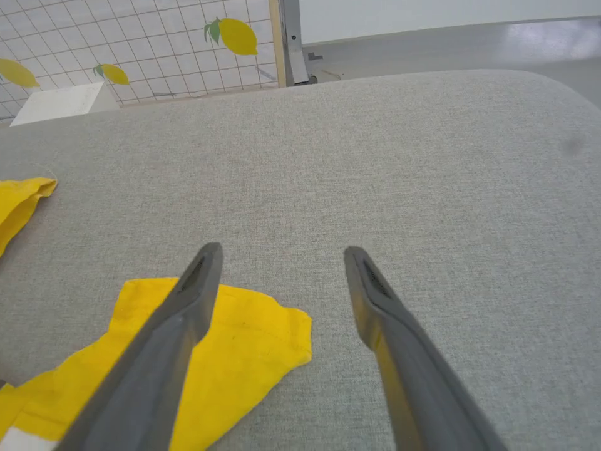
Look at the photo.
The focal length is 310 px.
Please compute the straight-line distance between the spot at <558, 173> and the lemon-printed grid at <59, 51>.
0.971 m

Verify: the spot at <134, 150> has smaller depth from the camera than the lemon-printed grid at <59, 51>. True or false?
true

Distance from the spot at <406, 184> to the spot at <424, 299>?
0.089 m

Okay, the spot at <424, 299> versus the spot at <558, 173>: which one's closer to the camera?
the spot at <424, 299>

I'd like to know the distance between the spot at <134, 150> and the spot at <141, 147>.
0.007 m

For this photo, is the spot at <141, 147> or the spot at <600, 71> closer to the camera?
the spot at <141, 147>

Is it the case that the spot at <22, 74> is closer to the camera than the spot at <406, 184>? True or false?
false

